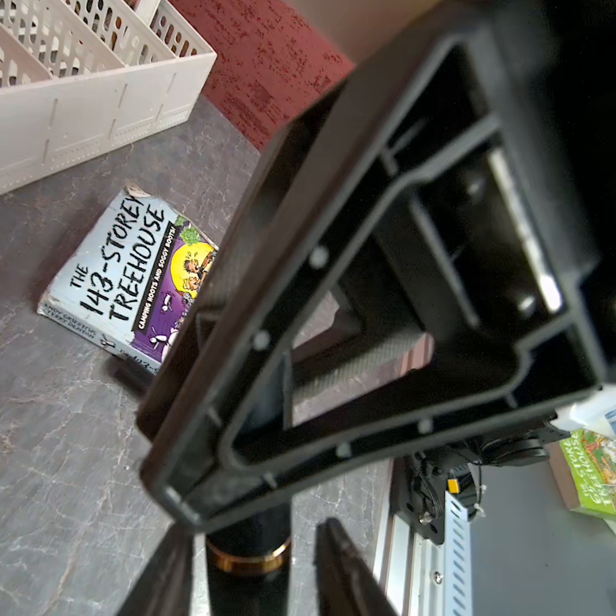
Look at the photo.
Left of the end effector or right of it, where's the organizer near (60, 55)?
Left
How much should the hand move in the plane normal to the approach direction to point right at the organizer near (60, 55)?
Left 17.8 cm / up 13.8 cm
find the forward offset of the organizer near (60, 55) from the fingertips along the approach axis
35.1 cm
